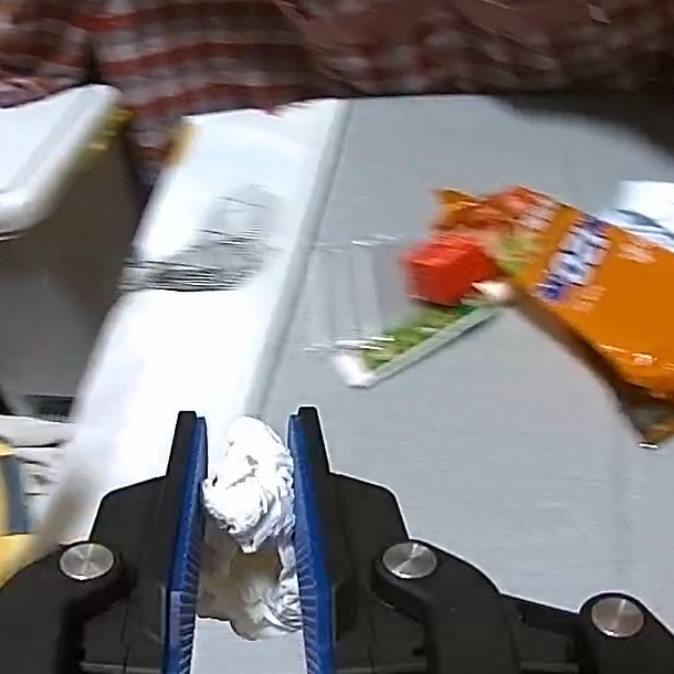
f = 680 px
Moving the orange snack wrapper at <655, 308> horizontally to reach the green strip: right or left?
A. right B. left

B

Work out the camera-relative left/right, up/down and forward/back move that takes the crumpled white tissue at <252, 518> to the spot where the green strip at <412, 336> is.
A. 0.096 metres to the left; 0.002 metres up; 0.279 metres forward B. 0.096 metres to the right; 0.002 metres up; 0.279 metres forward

B

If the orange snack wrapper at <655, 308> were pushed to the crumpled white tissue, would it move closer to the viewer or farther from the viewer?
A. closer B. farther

A

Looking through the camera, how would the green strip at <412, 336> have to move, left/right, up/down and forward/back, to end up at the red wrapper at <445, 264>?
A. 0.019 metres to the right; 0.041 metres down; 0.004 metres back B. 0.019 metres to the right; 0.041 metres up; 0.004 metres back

B

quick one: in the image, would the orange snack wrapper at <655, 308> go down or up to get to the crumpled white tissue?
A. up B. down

B

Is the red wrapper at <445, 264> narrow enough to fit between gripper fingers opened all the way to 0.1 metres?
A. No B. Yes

B

